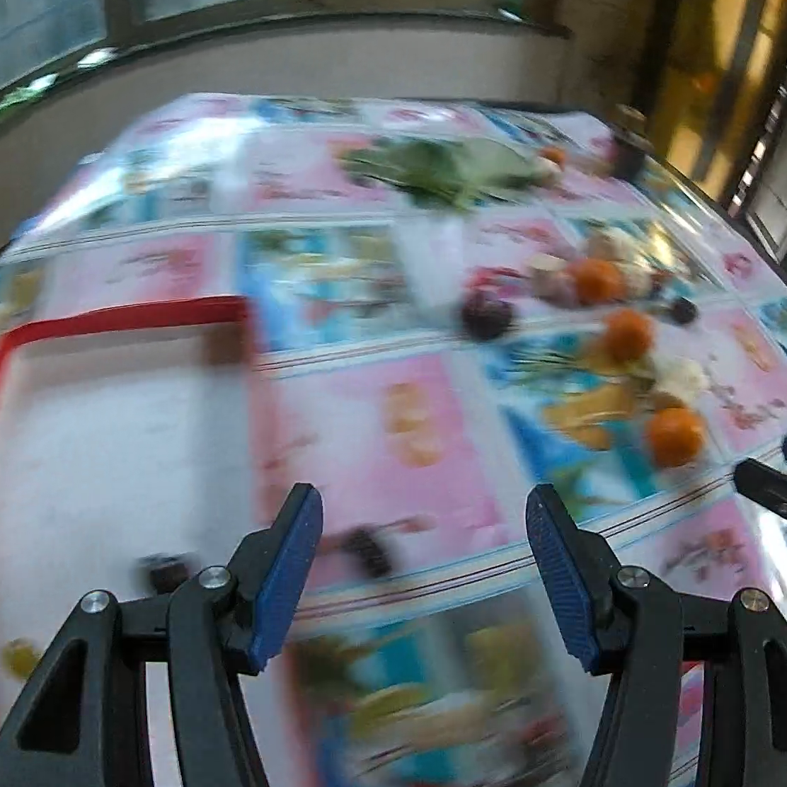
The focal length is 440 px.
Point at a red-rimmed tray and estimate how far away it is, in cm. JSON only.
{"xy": [97, 325], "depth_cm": 21.5}
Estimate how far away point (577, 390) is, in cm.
25.2
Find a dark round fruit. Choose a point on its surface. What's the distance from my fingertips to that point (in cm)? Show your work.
Where the fingertips would meet: pixel (423, 492), depth ≈ 13.1 cm
Dark round fruit: pixel (486, 315), depth ≈ 26.2 cm
Ahead = object depth − fingertip depth = 26.2 − 13.1 = 13.1 cm
Right of the fingertips ≈ 3.8 cm
Down from the fingertips ≈ -7.3 cm
Total distance = √(ahead² + right² + down²) = √(13.1² + 3.8² + (-7.3)²) = 15.5 cm
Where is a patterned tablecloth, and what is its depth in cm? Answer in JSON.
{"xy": [380, 410], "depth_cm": 23.3}
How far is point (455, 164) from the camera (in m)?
0.37
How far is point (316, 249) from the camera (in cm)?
30.9
